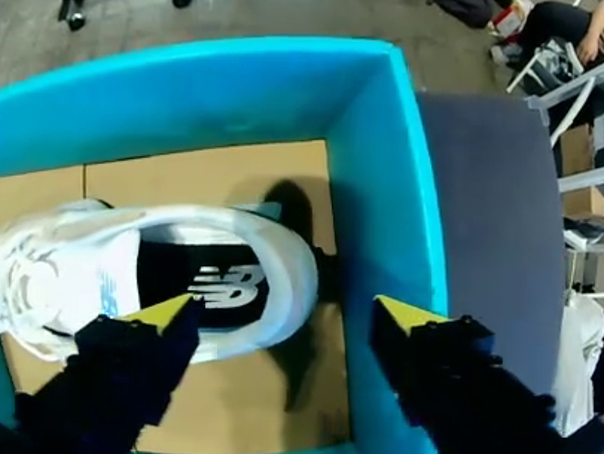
- Which of point (x=322, y=450) and point (x=271, y=307) is the camera farther from?
- Point (x=322, y=450)
- How far does point (x=159, y=179) lie from the point of view of this shot? Roughly is fine.
- 9 inches
- Which object lies further away from the lens, point (x=112, y=142) or point (x=403, y=121)?
- Point (x=112, y=142)
- From where this photo was taken, how far away is point (x=467, y=218)? Roughly is fine.
- 11 inches
- From where this photo was taken, how far away is point (x=447, y=204)? Roughly is fine.
- 11 inches
